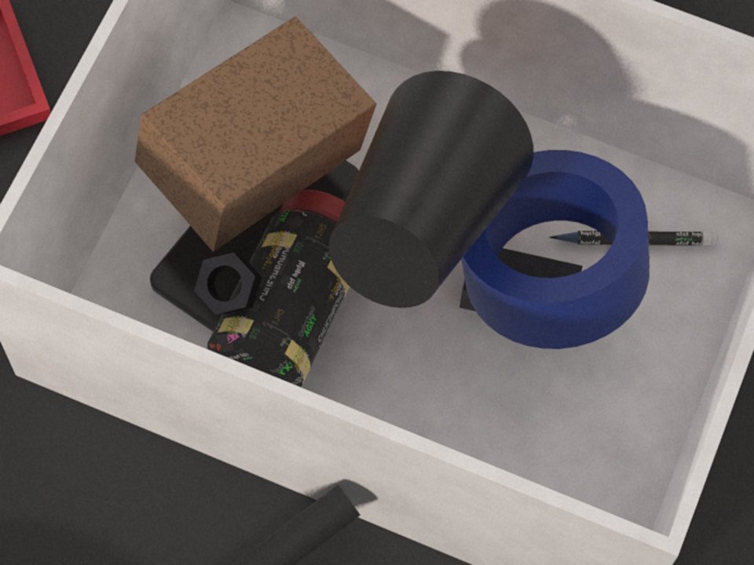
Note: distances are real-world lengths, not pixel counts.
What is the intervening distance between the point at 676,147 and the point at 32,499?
0.454 metres

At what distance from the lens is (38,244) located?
3.534ft

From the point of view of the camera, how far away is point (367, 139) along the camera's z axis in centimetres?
122.0

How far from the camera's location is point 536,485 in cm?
95.9

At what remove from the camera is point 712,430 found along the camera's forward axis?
3.192 ft

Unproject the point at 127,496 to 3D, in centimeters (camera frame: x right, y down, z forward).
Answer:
(-14.9, 12.8, 112.8)

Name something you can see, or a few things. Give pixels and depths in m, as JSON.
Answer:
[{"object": "cup", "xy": [429, 186], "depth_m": 0.991}, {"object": "pen", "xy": [653, 238], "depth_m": 1.188}]

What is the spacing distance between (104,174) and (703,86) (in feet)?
1.193

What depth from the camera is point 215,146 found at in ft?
3.543

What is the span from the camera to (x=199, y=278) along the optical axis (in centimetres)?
108.3

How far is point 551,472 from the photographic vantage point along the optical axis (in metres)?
1.136

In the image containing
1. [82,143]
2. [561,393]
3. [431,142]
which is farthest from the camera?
[561,393]

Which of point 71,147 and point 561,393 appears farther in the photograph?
point 561,393

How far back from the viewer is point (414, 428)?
1.145 m

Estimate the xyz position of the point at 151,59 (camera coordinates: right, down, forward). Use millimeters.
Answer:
(-137, -136, 1150)

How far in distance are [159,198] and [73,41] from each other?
0.131 meters

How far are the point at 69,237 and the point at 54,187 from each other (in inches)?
2.66
